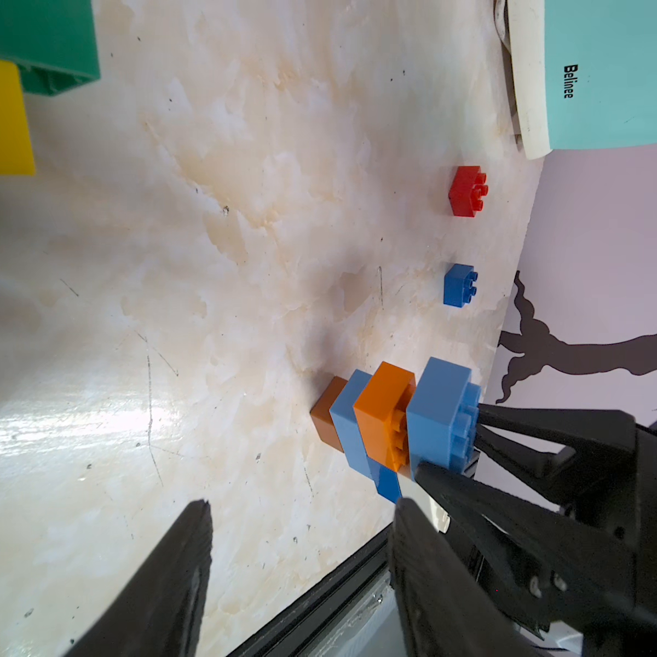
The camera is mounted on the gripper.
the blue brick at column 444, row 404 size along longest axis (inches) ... 2
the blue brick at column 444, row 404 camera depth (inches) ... 6
